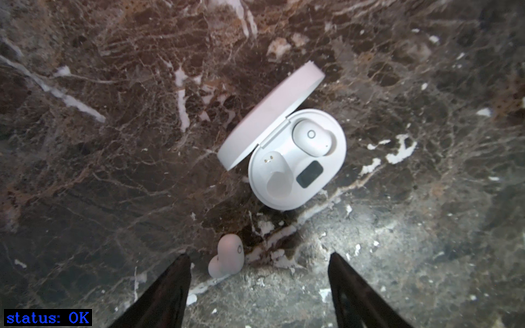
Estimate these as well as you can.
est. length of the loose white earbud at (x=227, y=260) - 1 inch
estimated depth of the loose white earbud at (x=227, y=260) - 4 inches
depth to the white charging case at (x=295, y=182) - 4 inches
